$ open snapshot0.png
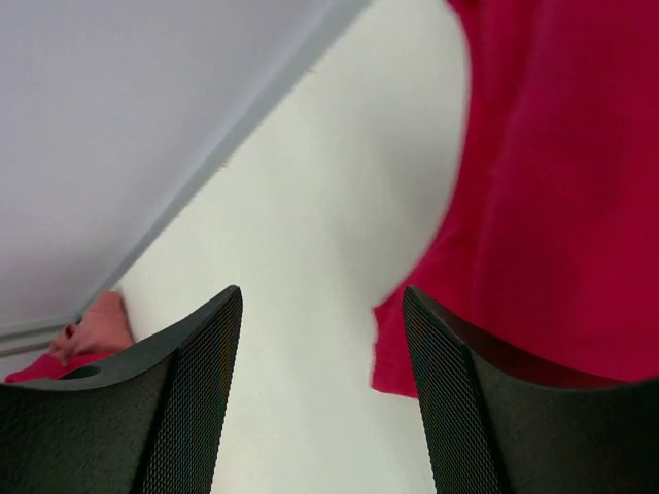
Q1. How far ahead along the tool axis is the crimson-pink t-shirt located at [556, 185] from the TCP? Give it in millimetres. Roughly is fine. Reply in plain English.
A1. About 32 millimetres.

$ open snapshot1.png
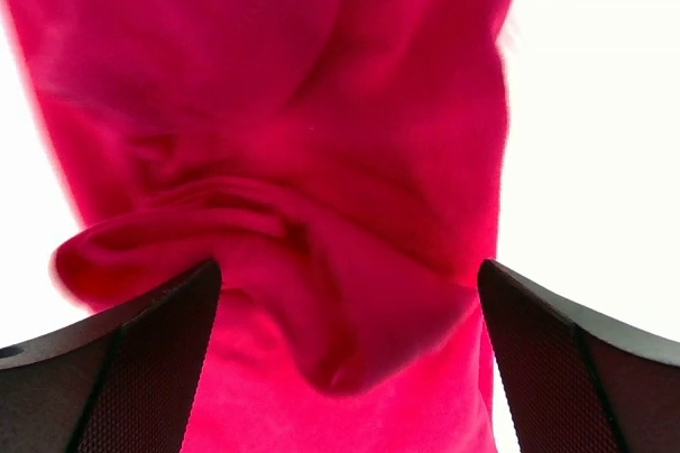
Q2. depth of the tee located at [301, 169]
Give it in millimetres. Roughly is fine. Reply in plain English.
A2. Depth: 149 millimetres.

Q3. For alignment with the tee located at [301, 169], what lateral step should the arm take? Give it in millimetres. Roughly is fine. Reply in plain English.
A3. I'd say 15 millimetres left.

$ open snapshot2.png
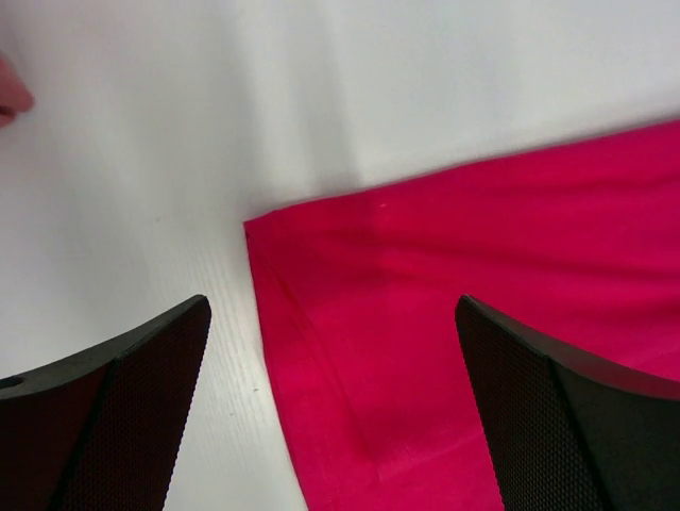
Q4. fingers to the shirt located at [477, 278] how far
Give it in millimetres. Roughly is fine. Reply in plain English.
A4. 127 millimetres in a straight line.

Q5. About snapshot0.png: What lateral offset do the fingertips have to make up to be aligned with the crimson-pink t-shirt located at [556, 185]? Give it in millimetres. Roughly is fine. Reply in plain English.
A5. My estimate is 88 millimetres right.

